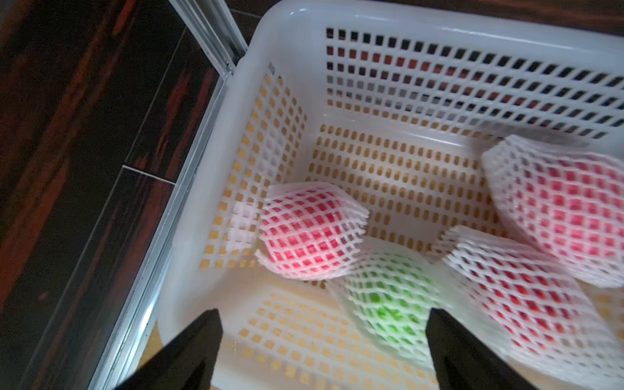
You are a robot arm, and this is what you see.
fingertips to the white basket at column 303, row 16, forward component along the gripper's pointing direction only?
a: 14.8 centimetres
b: 8.3 centimetres

a: 14.8 centimetres

Should you shift left or right to be lined up with the white basket at column 303, row 16?
a: left
b: right

a: left

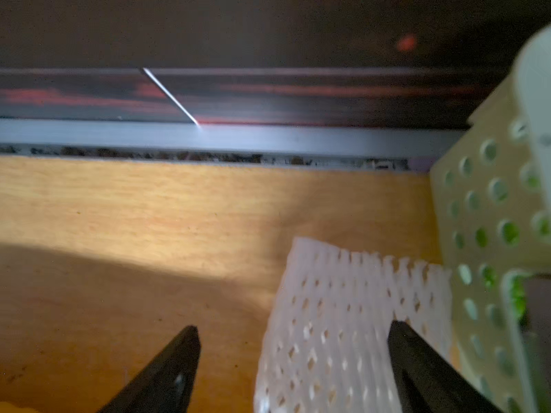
fingertips to the green basket at column 485, row 215, forward component along the gripper's pointing direction only?
a: 2.4 centimetres
b: 4.2 centimetres

a: 2.4 centimetres

Should you shift left or right to be lined up with the green basket at column 485, row 215?
a: left
b: right

b: right

